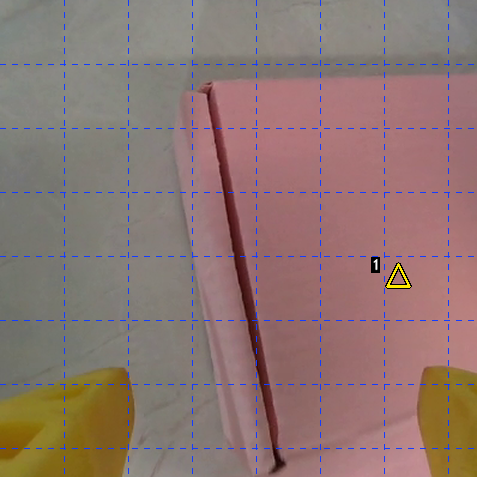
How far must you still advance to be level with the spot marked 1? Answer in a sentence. Projected onto the approach axis, the distance from the fingertips to the spot marked 1 comes to 4.7 centimeters.
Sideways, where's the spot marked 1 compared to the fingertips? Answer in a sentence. The lateral shift required before the jaws line up with the spot marked 1 is 3.6 centimeters to the right.
